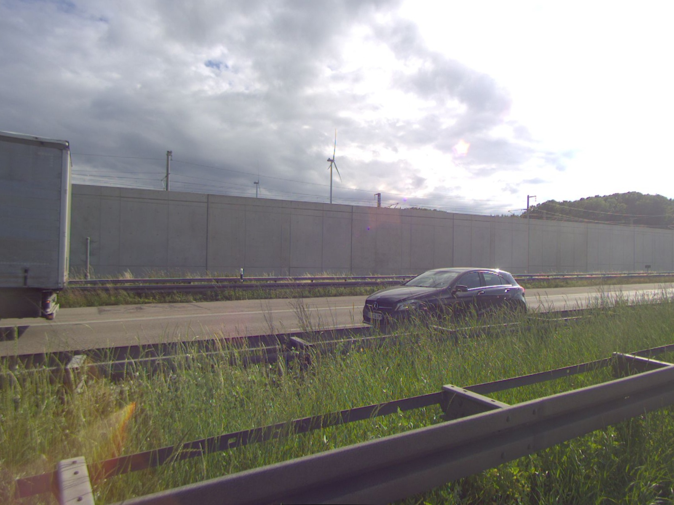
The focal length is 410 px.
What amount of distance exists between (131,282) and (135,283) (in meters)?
0.07

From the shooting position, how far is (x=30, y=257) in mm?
8172

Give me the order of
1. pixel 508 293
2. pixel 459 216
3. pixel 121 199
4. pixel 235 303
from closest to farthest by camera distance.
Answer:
pixel 508 293, pixel 121 199, pixel 235 303, pixel 459 216

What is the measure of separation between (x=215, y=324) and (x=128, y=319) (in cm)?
261

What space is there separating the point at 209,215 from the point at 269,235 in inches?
154

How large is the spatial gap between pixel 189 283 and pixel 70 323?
7.94 m

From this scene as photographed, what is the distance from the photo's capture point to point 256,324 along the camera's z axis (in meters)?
9.54

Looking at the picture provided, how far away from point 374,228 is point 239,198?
10.2 m

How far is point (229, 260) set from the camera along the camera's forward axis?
968 inches

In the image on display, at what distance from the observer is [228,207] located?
24.6 m

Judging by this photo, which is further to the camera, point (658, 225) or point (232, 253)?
point (658, 225)

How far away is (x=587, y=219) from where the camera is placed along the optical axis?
45.3 meters

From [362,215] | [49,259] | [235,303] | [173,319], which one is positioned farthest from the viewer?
[362,215]

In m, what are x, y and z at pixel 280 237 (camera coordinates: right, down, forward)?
(-3.61, -0.88, 26.30)

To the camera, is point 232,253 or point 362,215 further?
point 362,215

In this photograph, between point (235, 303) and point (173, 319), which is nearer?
point (173, 319)

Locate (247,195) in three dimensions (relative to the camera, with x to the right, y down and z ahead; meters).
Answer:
(-5.49, -3.38, 25.25)

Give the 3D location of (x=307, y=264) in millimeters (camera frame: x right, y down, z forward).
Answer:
(-1964, 748, 27320)

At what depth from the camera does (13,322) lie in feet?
32.2

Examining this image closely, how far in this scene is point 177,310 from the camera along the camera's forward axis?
12497mm

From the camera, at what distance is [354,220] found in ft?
96.2

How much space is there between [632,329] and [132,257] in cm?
902

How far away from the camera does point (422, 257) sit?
107 feet
